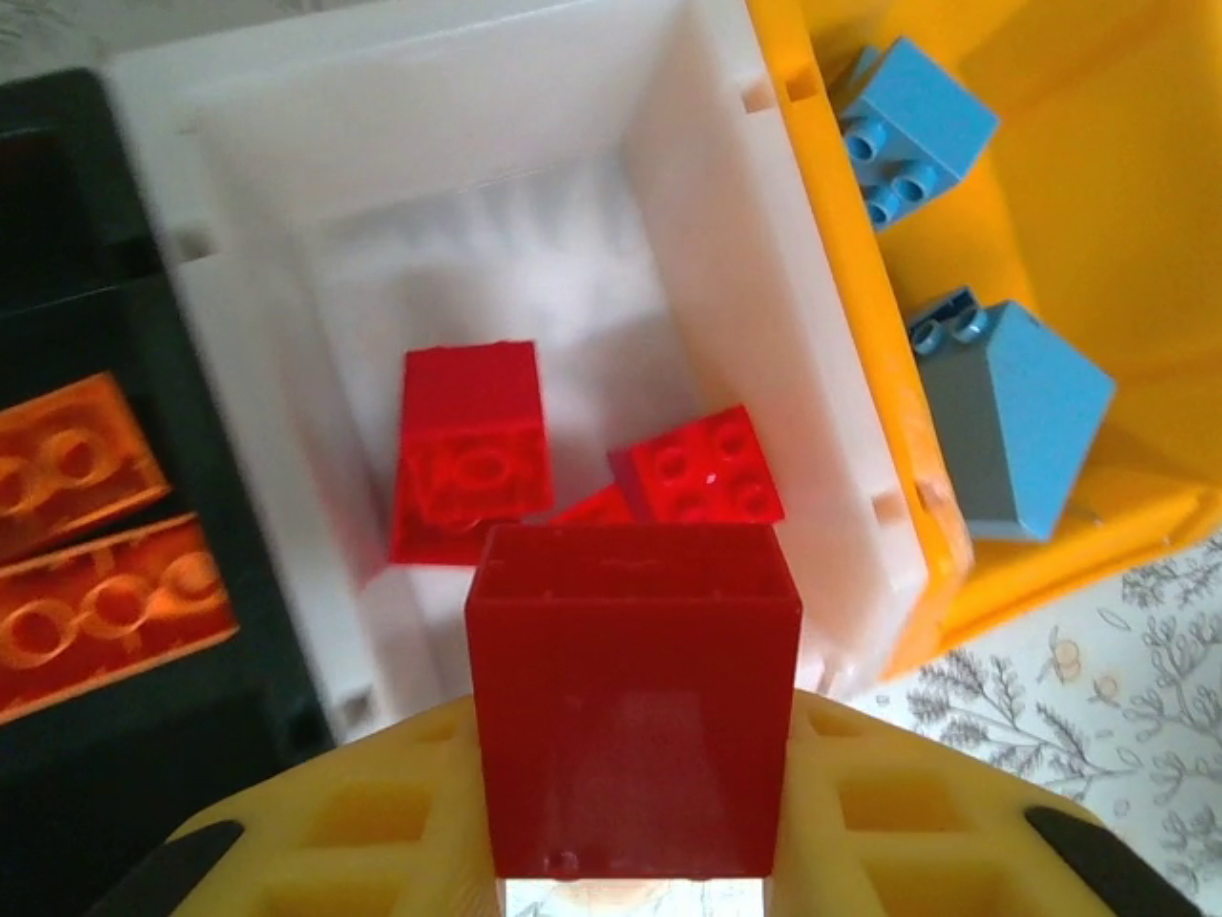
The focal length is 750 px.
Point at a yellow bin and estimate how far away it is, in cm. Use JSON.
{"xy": [1083, 218], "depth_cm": 22.0}
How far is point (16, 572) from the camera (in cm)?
16.9
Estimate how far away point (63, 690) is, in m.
0.169
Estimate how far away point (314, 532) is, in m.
0.135
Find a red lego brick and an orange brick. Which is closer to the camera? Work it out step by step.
Red lego brick: pixel (634, 648), depth ≈ 7.0 cm
Orange brick: pixel (96, 612), depth ≈ 17.2 cm
Depths: 7.0 < 17.2
Answer: red lego brick
